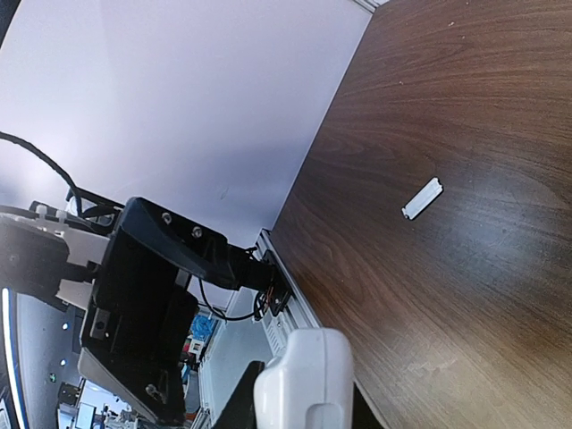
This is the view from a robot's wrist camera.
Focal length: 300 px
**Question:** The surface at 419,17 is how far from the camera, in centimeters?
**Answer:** 47.2

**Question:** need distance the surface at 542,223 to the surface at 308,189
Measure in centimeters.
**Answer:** 50.3

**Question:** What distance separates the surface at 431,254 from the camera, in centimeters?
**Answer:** 30.6

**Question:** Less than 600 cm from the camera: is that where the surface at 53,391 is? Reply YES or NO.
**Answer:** YES.

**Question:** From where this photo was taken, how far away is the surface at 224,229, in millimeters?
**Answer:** 802

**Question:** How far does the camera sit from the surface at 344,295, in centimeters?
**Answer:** 41.8

